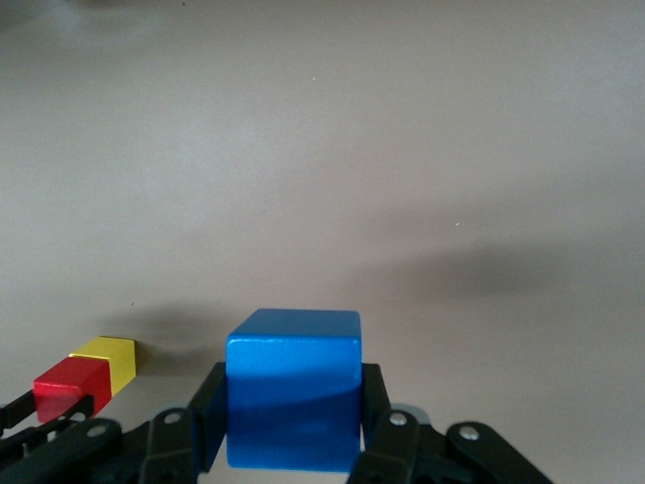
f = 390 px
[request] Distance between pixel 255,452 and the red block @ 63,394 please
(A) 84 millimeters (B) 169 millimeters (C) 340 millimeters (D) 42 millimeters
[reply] C
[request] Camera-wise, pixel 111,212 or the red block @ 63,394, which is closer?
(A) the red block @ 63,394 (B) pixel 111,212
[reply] A
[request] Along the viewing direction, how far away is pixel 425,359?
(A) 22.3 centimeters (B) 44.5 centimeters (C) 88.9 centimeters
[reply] B
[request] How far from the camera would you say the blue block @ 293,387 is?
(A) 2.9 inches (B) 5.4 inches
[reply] B
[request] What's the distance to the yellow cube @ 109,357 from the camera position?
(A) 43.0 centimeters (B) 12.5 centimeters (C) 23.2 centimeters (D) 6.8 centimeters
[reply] A
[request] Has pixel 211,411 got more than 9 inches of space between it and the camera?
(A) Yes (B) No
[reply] B
